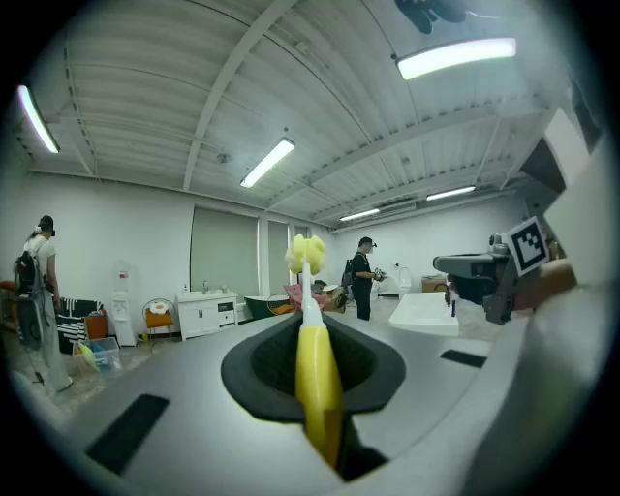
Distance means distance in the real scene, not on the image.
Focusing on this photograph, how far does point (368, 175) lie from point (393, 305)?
345.9 centimetres

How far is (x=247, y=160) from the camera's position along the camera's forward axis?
6.621 ft

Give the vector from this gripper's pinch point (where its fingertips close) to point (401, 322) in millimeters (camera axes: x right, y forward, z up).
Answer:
(1024, 1221, -827)

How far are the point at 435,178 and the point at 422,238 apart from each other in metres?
2.02

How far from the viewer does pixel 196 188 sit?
7.624ft

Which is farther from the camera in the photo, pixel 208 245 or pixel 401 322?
pixel 208 245

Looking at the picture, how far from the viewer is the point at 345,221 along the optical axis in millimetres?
5582

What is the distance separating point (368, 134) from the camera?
5.262 ft

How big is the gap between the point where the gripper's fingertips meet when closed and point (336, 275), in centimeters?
581.0

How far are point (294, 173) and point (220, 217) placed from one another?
6.276ft

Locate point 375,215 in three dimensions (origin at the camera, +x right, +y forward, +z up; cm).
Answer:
(217.7, 443.2, 87.6)

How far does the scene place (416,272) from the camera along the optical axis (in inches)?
151.30

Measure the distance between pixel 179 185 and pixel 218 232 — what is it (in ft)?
4.12

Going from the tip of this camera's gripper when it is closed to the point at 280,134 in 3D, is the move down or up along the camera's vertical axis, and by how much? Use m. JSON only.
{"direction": "up", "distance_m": 1.445}

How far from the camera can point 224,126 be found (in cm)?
132.4

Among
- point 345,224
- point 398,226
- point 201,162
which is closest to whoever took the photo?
point 201,162

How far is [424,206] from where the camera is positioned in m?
3.72

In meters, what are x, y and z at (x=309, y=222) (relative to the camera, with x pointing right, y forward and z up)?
(0.049, 5.036, 0.708)

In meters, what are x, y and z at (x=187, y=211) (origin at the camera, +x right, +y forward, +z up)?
(-2.399, 2.385, 0.615)

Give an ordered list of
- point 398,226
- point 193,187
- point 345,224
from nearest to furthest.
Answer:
point 193,187, point 398,226, point 345,224

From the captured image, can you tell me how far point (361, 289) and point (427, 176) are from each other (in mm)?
2846

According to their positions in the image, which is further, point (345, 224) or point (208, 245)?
point (345, 224)

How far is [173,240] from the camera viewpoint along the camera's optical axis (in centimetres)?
214.9

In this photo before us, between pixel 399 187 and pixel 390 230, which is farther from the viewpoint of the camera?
pixel 390 230

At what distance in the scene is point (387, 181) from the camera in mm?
2855

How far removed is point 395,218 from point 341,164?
9.857 ft

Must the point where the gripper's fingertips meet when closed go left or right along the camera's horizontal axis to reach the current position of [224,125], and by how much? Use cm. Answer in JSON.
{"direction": "left", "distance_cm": 100.4}
